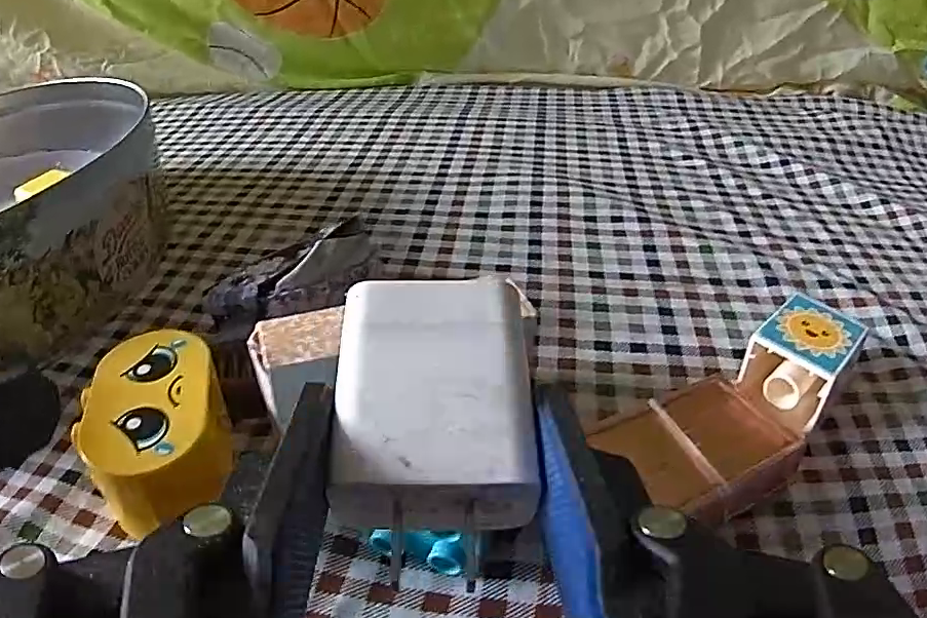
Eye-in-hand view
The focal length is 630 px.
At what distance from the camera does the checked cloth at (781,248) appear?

28.0 cm

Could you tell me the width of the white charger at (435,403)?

3.5 cm

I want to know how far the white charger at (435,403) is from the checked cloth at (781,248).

24.5 cm

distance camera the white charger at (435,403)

11.0 cm

